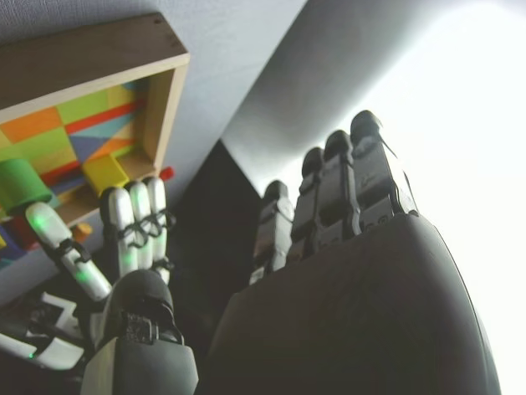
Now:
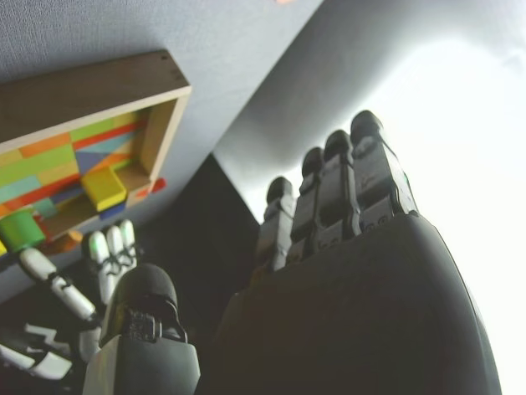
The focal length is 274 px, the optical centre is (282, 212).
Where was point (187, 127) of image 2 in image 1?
[192, 109]
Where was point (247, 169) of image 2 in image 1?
[259, 158]
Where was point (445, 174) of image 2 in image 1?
[472, 153]
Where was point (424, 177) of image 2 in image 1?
[449, 158]
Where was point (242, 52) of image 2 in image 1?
[247, 18]
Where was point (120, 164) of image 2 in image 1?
[122, 151]
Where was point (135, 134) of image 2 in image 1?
[135, 116]
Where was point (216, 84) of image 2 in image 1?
[220, 58]
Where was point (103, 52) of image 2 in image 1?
[86, 14]
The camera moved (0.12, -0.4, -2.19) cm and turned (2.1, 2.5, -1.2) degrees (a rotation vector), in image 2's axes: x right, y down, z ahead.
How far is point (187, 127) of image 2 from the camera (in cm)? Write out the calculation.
Match in image 1: (192, 109)
Lens distortion: small
Without the rotation = (192, 109) rotated by (-2.1, -2.5, 1.2) degrees = (182, 117)
Shift in y = 117 - 127 = -10 px
Pixels from centre = 117 - 212 = -95 px
Depth = (focal length * move down - pixels from centre * move ahead) / shift = (274 * (-0.4) - (-95) * (-2.19)) / (-10) = (-109.6 - 208.05) / (-10) = -317.65 / (-10) = 31.8 cm
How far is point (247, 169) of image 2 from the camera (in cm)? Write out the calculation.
Match in image 1: (259, 158)
Lens distortion: small
Without the rotation = (259, 158) rotated by (-2.1, -2.5, 1.2) degrees = (248, 168)
Shift in x = 248 - 247 = 1 px, too small to triangulate
Depth by eye: about 58.3 cm
